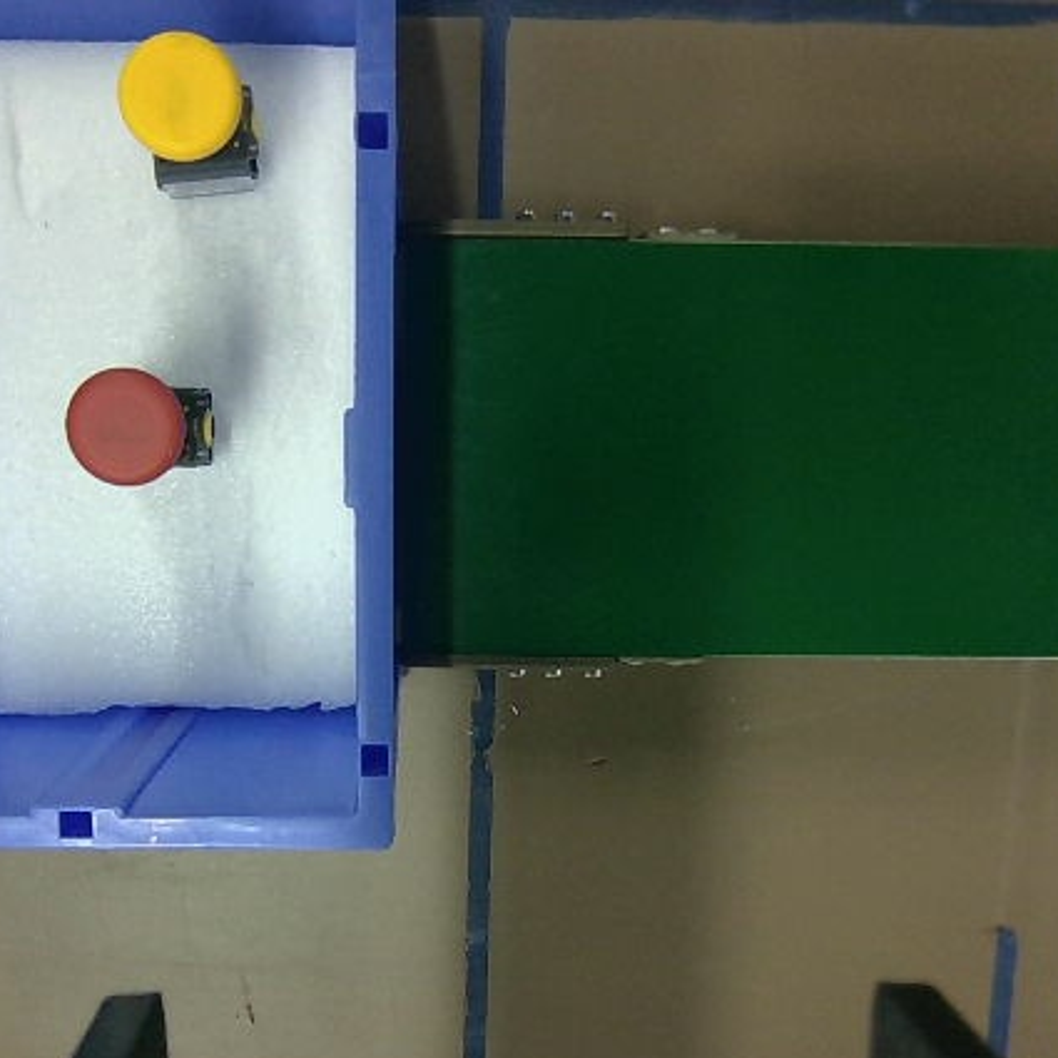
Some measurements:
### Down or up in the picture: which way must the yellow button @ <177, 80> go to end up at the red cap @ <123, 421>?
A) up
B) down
B

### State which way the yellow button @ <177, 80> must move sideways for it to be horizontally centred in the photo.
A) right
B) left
A

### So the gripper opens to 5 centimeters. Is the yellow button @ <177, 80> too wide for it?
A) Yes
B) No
B

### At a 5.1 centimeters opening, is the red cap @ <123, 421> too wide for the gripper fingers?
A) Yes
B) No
B

